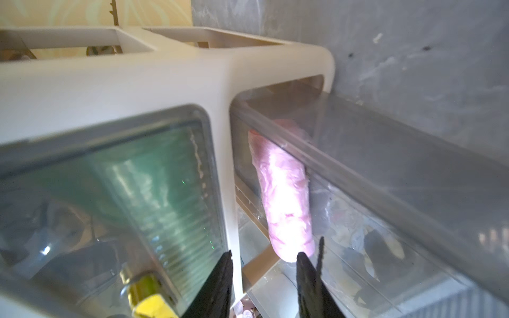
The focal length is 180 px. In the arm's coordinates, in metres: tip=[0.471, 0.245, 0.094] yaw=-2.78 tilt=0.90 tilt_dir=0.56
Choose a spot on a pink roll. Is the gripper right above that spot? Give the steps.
Pink roll: at (280, 170)
Where the gripper would land: (348, 187)
Offset right in the image ~ -0.026 m
Offset up in the image ~ 0.024 m
Image right, in the arm's axes = (cos(yaw), sin(yaw)) = (cos(-2.78), sin(-2.78)) = (-0.935, -0.354)
Image up, in the arm's axes = (-sin(yaw), cos(yaw)) = (0.354, -0.935)
Move = offset right * image right + offset up * image up = -0.026 * (-0.935, -0.354) + 0.024 * (0.354, -0.935) = (0.033, -0.013) m
Target = tip + move = (0.471, 0.245) + (0.033, -0.013) = (0.504, 0.232) m
Distance to move = sqrt(0.033**2 + (-0.013)**2) = 0.035 m
Lined up (within 0.02 m)? 0.035 >= 0.02, so no
